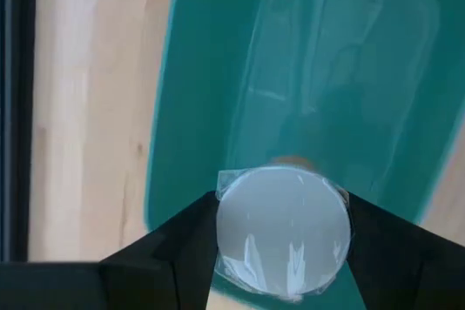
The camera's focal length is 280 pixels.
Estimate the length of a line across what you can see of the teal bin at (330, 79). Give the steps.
Actual size ~ 14.9 cm
Edges: (155, 113), (463, 113)
Apparent size = 463 - 155 = 308 px
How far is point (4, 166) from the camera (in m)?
0.264
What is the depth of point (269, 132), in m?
0.205
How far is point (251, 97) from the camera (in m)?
0.202
